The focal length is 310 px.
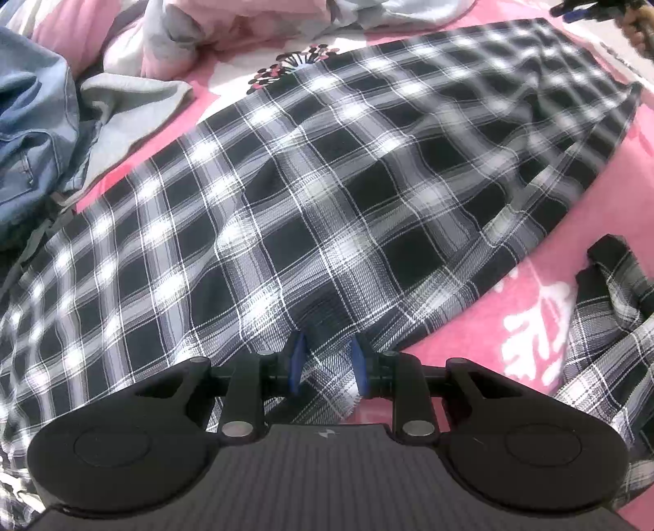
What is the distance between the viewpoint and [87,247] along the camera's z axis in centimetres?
21.7

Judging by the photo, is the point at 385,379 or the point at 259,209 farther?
the point at 259,209

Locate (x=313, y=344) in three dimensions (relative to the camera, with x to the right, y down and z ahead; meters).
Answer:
(-0.008, 0.039, 0.157)

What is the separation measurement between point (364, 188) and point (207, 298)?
0.121 m

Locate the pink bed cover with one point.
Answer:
[457, 339]

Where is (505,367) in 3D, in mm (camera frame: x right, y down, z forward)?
(93, 52, 136)

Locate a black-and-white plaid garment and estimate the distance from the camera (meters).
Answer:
(319, 196), 0.193 meters

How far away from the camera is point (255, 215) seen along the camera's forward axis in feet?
0.641

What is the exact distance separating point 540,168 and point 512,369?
0.485 ft

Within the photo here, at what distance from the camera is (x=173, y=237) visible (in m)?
0.202

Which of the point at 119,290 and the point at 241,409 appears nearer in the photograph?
the point at 241,409

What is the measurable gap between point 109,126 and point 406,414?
1.473 ft

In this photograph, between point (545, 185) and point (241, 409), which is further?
point (545, 185)

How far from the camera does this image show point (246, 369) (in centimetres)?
8.9

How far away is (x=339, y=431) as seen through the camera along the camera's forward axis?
0.062m

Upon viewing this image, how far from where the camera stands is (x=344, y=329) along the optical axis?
0.158 m

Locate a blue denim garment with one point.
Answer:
(29, 135)

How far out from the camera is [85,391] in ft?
0.542

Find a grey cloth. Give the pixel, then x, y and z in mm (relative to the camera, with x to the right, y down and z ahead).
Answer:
(122, 119), at (-269, -197, 291)

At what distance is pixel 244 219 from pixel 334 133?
93 mm

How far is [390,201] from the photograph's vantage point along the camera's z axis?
0.183 metres
